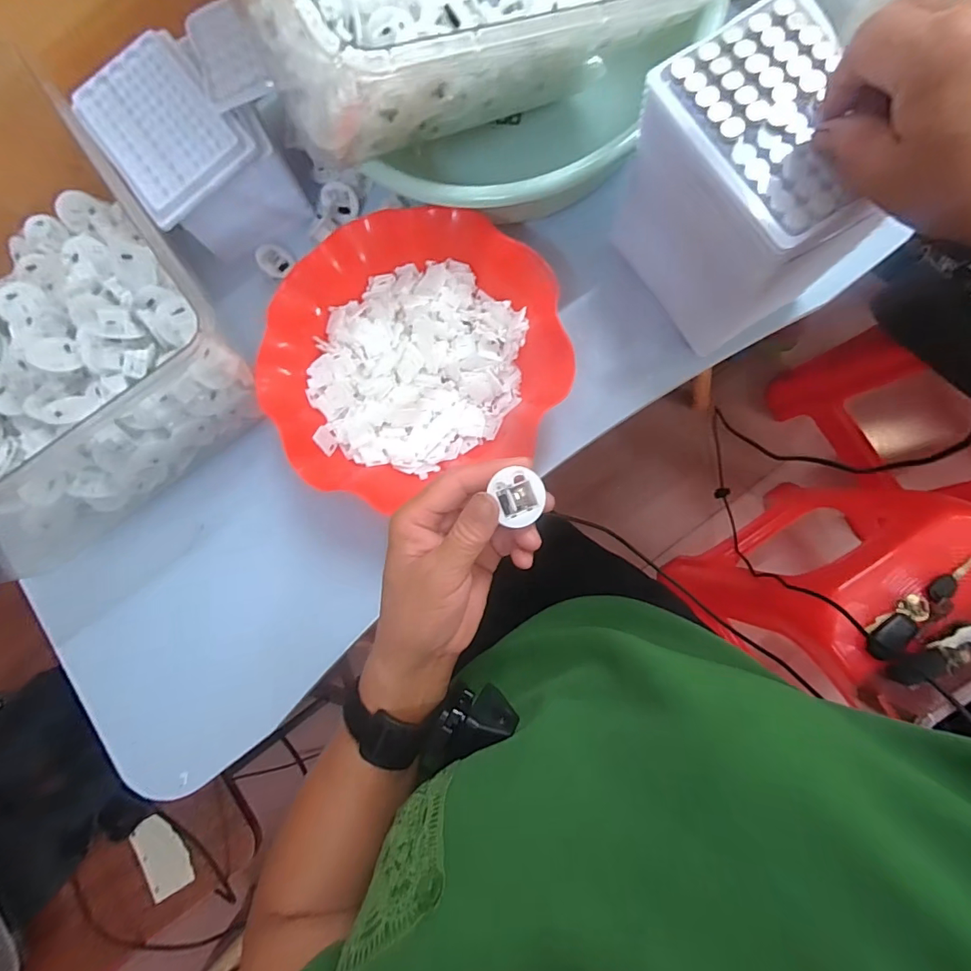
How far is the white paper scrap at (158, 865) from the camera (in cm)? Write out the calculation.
Opposite edges: (146, 818), (177, 893)
True span ~ 9.3 cm
Apparent span = sqrt((177 - 146)**2 + (893 - 818)**2) = 81 px
Focal length ~ 480 px
Depth = focal length * true span / apparent span = 480 * 9.3 / 81 = 55.1 cm
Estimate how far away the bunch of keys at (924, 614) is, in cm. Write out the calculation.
Opposite edges: (869, 652), (970, 567)
True span ~ 15.5 cm
Apparent span = sqrt((970 - 869)**2 + (652 - 567)**2) = 132 px
Depth = focal length * true span / apparent span = 480 * 15.5 / 132 = 56.4 cm
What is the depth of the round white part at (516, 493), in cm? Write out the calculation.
Opposite edges: (516, 465), (516, 529)
True span ~ 3.6 cm
Apparent span = 529 - 465 = 64 px
Depth = focal length * true span / apparent span = 480 * 3.6 / 64 = 27.0 cm
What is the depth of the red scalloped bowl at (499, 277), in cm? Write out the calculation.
Opposite edges: (254, 365), (576, 365)
True span ~ 25.4 cm
Apparent span = 576 - 254 = 322 px
Depth = focal length * true span / apparent span = 480 * 25.4 / 322 = 37.9 cm
